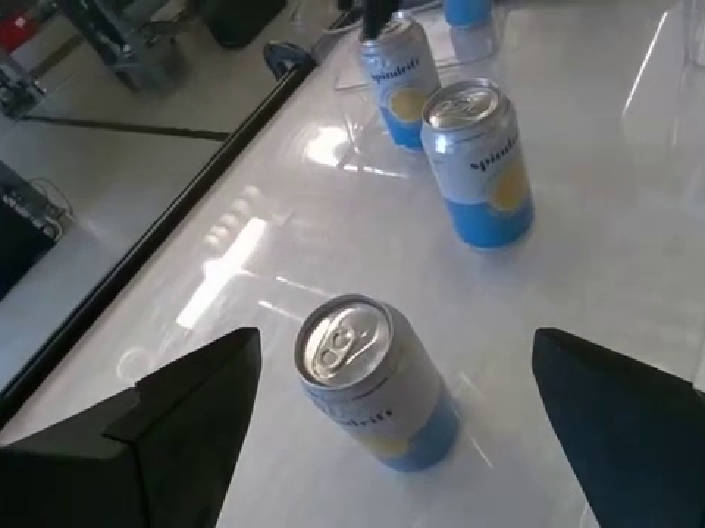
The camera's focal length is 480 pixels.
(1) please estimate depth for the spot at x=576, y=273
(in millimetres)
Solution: Around 345 mm.
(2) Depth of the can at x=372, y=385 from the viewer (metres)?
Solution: Looks like 0.223 m.
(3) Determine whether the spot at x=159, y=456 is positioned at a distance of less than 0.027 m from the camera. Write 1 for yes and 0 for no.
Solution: 0
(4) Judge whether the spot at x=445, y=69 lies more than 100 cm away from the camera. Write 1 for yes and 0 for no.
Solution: 0
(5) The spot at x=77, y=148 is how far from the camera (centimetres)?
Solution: 330.3 cm, roughly.
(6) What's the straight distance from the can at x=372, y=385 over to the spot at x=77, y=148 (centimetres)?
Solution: About 372.6 cm apart.
